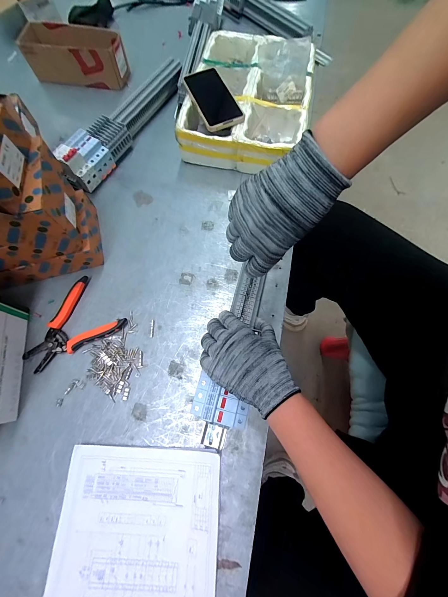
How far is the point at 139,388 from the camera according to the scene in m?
0.396

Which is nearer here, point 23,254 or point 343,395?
point 23,254

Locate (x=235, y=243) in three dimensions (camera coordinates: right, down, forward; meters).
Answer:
(0.012, -0.059, 0.266)

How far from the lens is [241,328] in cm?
33.6

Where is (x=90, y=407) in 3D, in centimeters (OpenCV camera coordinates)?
(-20.8, 17.0, 38.6)

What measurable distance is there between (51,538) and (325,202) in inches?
20.97

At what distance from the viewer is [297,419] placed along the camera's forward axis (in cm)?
29.1

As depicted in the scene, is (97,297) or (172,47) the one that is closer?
(97,297)

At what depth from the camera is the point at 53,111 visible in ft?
2.064

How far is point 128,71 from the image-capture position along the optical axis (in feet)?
2.072

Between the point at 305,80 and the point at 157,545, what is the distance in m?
0.856

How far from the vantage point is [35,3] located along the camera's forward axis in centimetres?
65.4

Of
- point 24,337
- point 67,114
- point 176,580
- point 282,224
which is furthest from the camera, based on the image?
point 67,114

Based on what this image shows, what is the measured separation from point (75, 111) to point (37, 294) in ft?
1.641

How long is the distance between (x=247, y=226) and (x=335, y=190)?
83 millimetres

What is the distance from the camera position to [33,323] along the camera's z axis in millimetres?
431

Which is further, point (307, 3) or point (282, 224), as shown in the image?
point (307, 3)

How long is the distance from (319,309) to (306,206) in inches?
27.80

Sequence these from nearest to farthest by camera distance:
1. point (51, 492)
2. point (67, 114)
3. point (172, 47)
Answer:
point (51, 492) < point (67, 114) < point (172, 47)

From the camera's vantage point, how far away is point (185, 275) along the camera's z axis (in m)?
0.460

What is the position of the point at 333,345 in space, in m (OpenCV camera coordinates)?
(0.333, 0.142, 0.752)

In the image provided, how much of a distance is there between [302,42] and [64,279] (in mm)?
654

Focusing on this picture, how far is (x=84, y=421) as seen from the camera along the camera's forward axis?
1.242 ft
